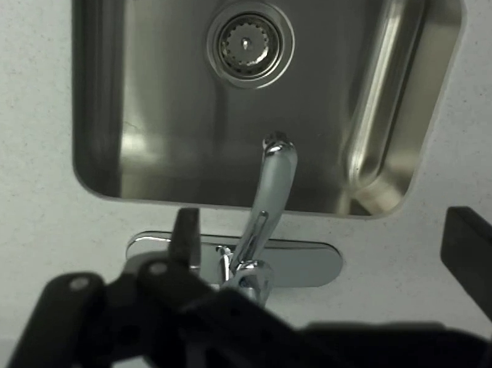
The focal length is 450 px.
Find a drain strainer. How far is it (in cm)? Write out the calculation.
Location: (251, 35)
Opposite edges: (250, 0), (250, 87)
Span in the image = 87 - 0 = 87 px
True span ≈ 11.3 cm
Depth = focal length × true span / span in the image = 450 × 11.3 / 87 = 58.4 cm
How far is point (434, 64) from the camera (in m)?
0.511
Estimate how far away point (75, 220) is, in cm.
50.6
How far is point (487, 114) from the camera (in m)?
0.487
